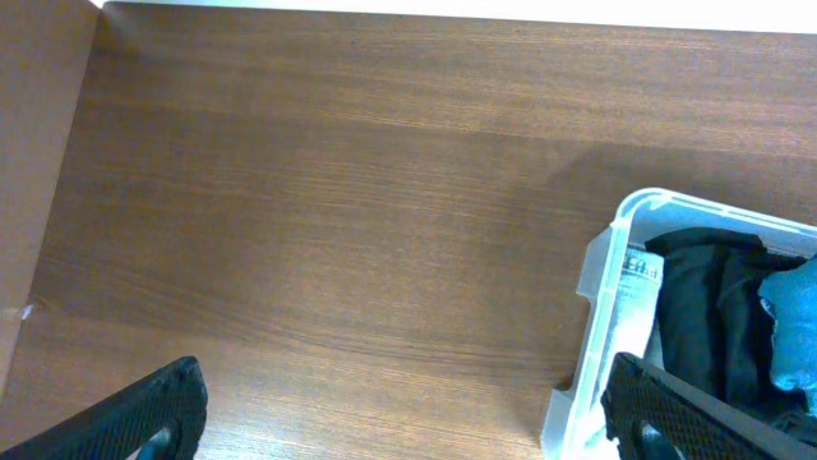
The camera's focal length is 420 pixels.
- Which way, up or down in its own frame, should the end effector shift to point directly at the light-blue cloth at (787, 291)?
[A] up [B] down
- B
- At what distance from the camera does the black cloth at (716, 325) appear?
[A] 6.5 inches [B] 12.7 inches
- B
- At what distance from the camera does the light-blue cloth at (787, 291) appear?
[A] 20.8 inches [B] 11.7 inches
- B
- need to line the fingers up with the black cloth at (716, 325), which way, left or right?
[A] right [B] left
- A
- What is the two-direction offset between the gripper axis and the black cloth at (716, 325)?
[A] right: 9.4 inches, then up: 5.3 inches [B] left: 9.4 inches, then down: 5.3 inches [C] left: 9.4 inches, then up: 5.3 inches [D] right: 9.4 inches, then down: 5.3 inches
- D
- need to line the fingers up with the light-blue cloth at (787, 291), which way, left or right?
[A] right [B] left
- A
